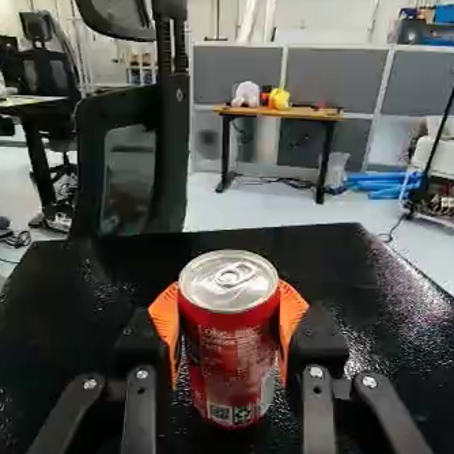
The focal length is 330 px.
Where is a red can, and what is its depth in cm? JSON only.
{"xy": [227, 287], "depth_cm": 17.0}
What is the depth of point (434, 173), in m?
2.316
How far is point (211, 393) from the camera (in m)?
0.189
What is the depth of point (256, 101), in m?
2.698
